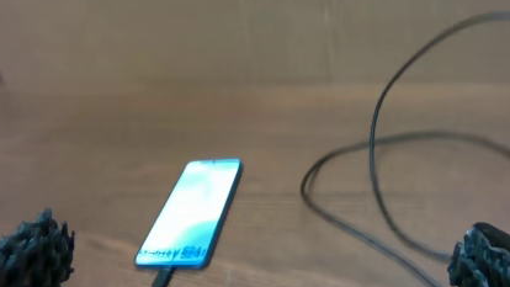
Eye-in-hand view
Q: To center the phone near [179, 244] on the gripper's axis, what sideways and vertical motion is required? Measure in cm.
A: Left 9 centimeters, then down 22 centimeters
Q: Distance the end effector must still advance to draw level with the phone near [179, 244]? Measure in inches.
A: 9 inches
